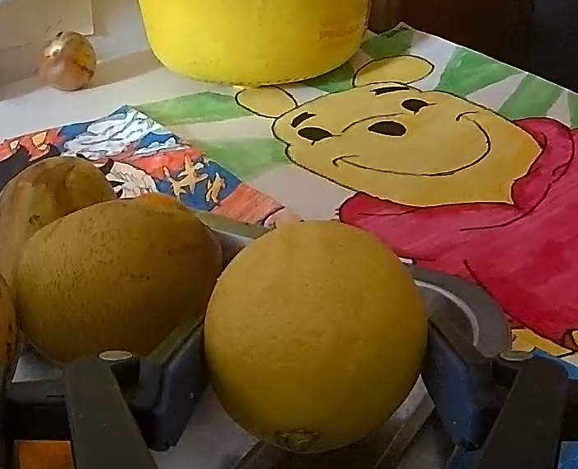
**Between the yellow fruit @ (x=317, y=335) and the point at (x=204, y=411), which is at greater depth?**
Between the yellow fruit @ (x=317, y=335) and the point at (x=204, y=411), the one lying at greater depth is the point at (x=204, y=411).

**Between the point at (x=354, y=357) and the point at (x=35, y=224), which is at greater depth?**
Between the point at (x=354, y=357) and the point at (x=35, y=224), the one lying at greater depth is the point at (x=35, y=224).

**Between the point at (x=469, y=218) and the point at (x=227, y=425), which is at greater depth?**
Between the point at (x=469, y=218) and the point at (x=227, y=425), the one lying at greater depth is the point at (x=469, y=218).

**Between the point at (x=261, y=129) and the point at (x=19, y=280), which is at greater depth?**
Between the point at (x=261, y=129) and the point at (x=19, y=280), the one lying at greater depth is the point at (x=261, y=129).

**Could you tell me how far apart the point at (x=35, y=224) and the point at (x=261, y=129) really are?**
The direct distance between the point at (x=35, y=224) and the point at (x=261, y=129) works out to 7.5 inches.

